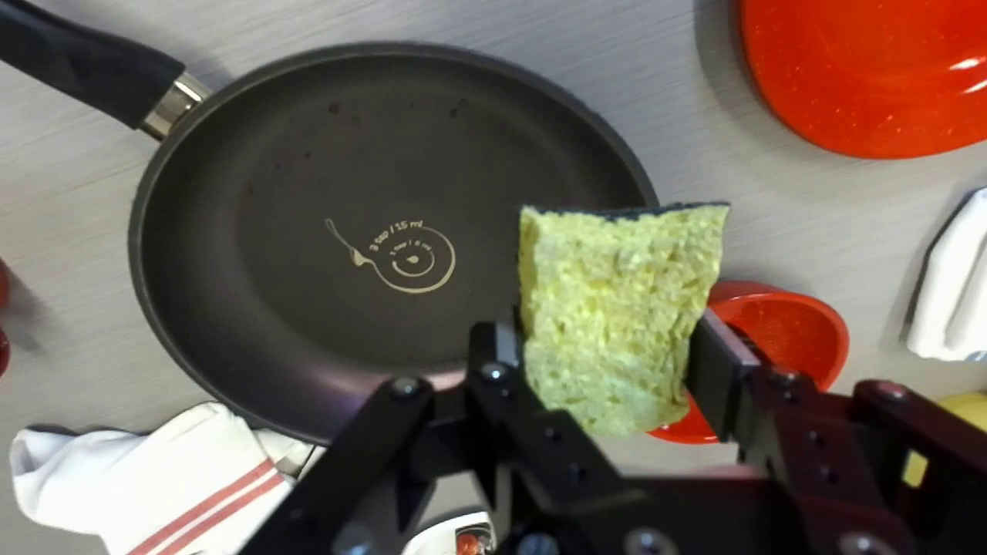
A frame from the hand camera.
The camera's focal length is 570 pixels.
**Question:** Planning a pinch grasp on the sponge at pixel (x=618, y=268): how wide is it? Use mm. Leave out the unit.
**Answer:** 49

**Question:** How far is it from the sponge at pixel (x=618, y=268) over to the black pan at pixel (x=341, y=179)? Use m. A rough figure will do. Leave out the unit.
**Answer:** 0.25

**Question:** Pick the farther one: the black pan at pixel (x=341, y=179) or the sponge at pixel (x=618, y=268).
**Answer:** black pan

